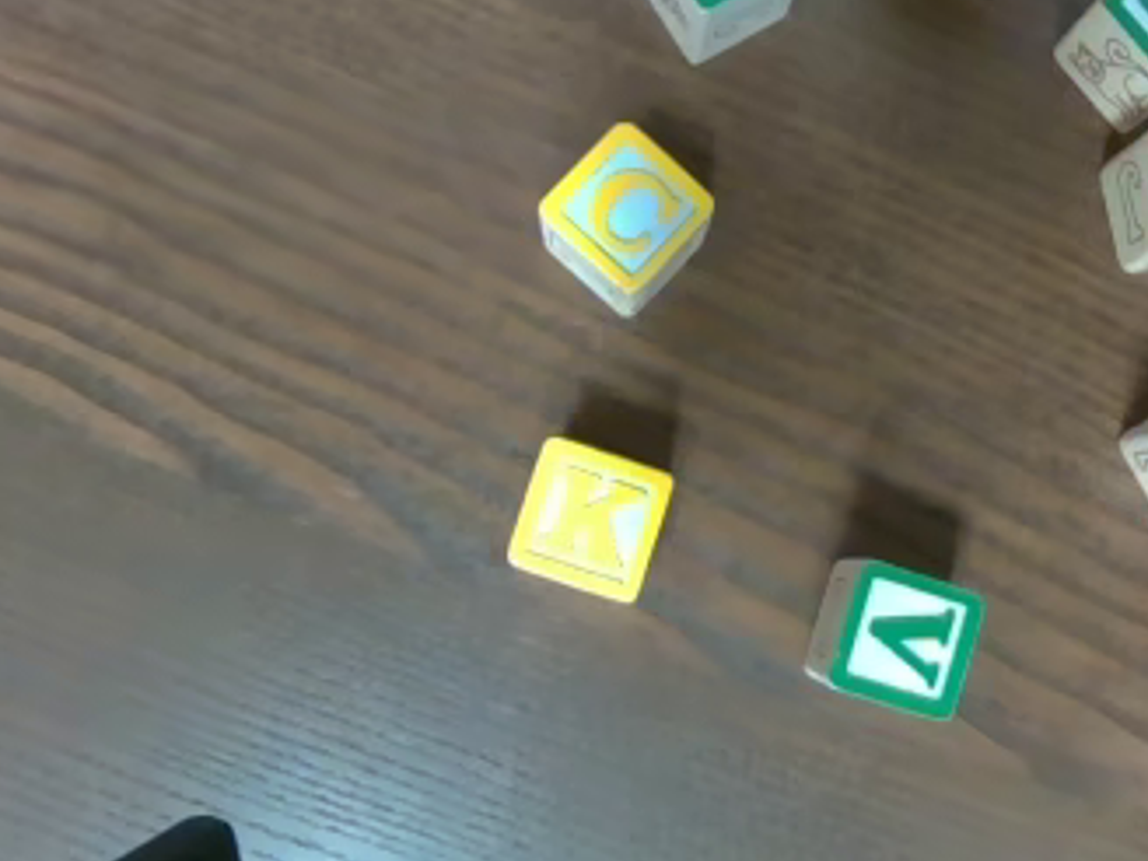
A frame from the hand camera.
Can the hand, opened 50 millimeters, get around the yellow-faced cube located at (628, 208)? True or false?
true
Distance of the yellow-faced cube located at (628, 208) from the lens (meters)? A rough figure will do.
0.26
